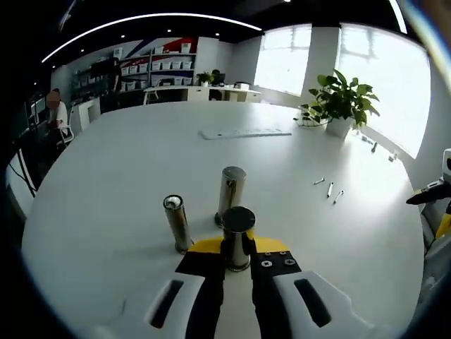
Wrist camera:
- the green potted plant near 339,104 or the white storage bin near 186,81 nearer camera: The green potted plant.
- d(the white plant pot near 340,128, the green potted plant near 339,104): 13.0 centimeters.
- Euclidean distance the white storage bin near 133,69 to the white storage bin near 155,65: 76.5 centimeters.
